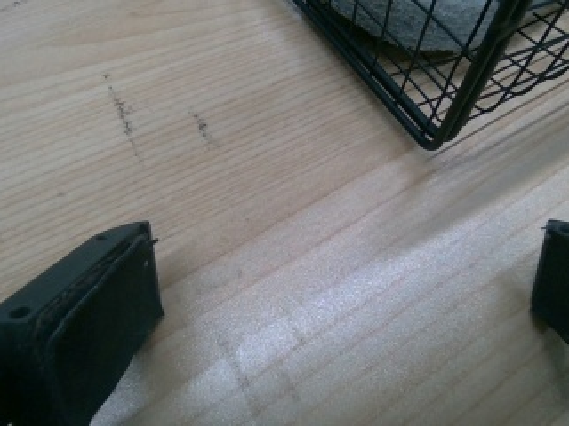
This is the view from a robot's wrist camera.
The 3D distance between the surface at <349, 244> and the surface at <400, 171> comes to 1.1 inches.
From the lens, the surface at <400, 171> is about 4.4 inches away.
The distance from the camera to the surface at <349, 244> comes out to 4.1 inches.
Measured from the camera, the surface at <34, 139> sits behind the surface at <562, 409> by 1.7 inches.
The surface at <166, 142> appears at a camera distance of 4.8 inches.
